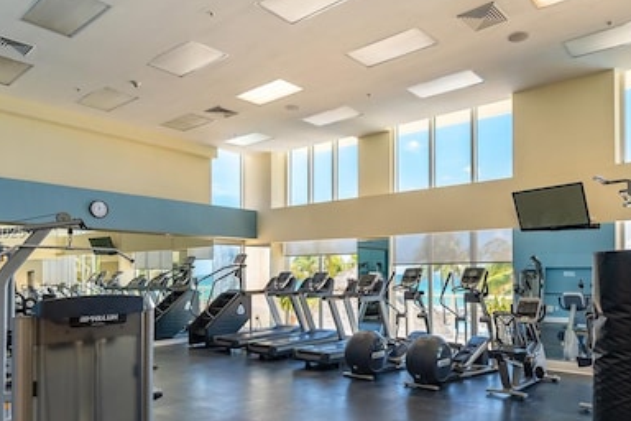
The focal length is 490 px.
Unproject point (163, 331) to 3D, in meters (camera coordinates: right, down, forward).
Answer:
(-3.37, 2.72, 10.99)

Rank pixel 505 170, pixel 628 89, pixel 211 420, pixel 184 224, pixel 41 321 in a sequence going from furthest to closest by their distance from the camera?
pixel 184 224, pixel 505 170, pixel 628 89, pixel 211 420, pixel 41 321

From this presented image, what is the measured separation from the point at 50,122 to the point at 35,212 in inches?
68.7

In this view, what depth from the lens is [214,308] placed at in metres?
10.7

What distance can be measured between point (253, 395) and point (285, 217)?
255 inches

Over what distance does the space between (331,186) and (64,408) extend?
32.1 feet

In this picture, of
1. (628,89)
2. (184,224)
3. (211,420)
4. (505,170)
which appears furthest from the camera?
(184,224)

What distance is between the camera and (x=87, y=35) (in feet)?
20.8

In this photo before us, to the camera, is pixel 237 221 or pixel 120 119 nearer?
pixel 120 119

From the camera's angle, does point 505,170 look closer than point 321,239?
Yes

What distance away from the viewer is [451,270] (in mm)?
9573

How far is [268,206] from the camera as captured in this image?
13.1m

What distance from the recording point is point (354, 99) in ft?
28.6

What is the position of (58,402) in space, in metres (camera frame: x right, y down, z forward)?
(-1.35, 1.01, 2.60)

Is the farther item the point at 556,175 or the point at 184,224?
the point at 184,224

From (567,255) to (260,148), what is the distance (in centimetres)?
747

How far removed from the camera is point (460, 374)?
271 inches

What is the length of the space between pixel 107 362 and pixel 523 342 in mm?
5732

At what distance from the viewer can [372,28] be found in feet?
19.8

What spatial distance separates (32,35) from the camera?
6375mm

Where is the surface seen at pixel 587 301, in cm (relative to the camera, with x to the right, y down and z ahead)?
(394, 132, 681)

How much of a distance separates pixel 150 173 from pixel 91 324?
881cm

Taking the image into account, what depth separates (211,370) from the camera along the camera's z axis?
26.0 ft
